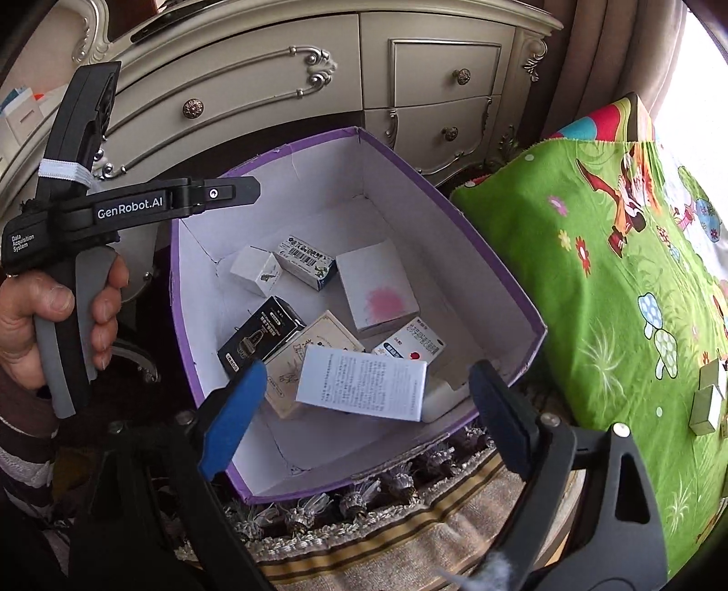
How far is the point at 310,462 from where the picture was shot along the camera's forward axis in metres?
0.228

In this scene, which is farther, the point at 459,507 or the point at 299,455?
the point at 299,455

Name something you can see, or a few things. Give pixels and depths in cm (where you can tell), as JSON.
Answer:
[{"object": "pink stain", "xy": [387, 306], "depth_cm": 27.0}, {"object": "white printed box", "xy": [364, 382]}, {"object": "cream dresser", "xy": [282, 91], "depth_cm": 28.8}, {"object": "barcoded carton", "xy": [307, 261], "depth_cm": 30.8}, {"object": "purple-edged cardboard box", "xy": [455, 218], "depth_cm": 22.7}, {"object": "bright green cartoon-print cover", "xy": [614, 282]}]

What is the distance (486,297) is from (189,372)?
245 mm

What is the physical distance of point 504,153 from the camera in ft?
1.652

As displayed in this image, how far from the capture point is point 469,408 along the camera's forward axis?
16.9 centimetres

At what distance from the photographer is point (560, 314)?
6.97 inches

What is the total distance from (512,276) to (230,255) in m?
0.337

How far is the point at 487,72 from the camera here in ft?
1.091

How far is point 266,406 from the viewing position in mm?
254

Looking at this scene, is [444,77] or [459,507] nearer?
[459,507]

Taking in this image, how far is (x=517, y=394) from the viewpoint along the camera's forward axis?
0.273 ft

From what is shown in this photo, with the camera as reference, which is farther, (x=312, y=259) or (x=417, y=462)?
(x=312, y=259)

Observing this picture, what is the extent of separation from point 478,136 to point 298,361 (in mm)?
500

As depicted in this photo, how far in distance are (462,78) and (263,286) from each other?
38.8 centimetres

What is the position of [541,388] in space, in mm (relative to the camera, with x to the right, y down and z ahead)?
(150, 92, 197)

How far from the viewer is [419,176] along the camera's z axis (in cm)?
24.8

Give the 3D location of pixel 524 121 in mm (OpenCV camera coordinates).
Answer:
(317, -327, 435)
